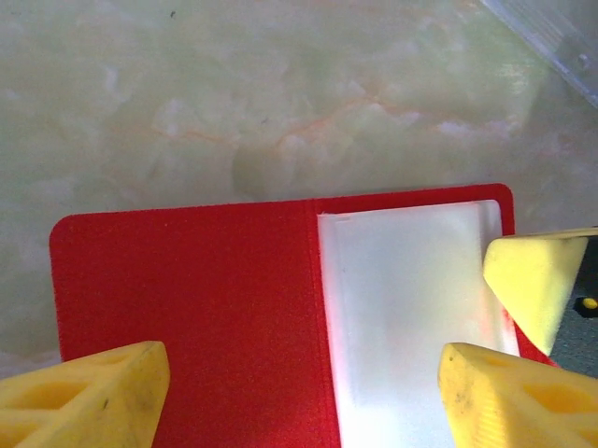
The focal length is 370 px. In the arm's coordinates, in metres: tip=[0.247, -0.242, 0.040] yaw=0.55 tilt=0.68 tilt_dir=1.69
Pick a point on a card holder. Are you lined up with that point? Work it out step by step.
Card holder: at (188, 309)
Going straight down, the gripper lands at: (279, 322)
Error right in the picture ~ -0.028 m
Error up in the picture ~ 0.006 m
Picture right, in the arm's axes = (cos(yaw), sin(yaw)) = (cos(0.55), sin(0.55)) = (0.853, 0.523)
Picture up, in the arm's axes = (-sin(yaw), cos(yaw)) = (-0.523, 0.853)
Move = error right * picture right + error up * picture up = -0.028 * (0.853, 0.523) + 0.006 * (-0.523, 0.853) = (-0.027, -0.010) m
New position = tip + move = (0.247, -0.242) + (-0.027, -0.010) = (0.220, -0.252) m
Distance to move = sqrt((-0.027)**2 + (-0.010)**2) = 0.029 m
Lined up (within 0.02 m)? 0.029 >= 0.02, so no
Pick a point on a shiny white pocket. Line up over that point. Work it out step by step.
Shiny white pocket: at (402, 309)
Going straight down, the gripper lands at: (279, 322)
Error right in the picture ~ 0.047 m
Error up in the picture ~ 0.003 m
Picture right, in the arm's axes = (cos(yaw), sin(yaw)) = (cos(0.55), sin(0.55)) = (0.853, 0.523)
Picture up, in the arm's axes = (-sin(yaw), cos(yaw)) = (-0.523, 0.853)
Move = error right * picture right + error up * picture up = 0.047 * (0.853, 0.523) + 0.003 * (-0.523, 0.853) = (0.039, 0.027) m
New position = tip + move = (0.247, -0.242) + (0.039, 0.027) = (0.286, -0.215) m
Distance to move = sqrt(0.039**2 + 0.027**2) = 0.047 m
Already lined up (within 0.02 m)? 0.047 >= 0.02, so no
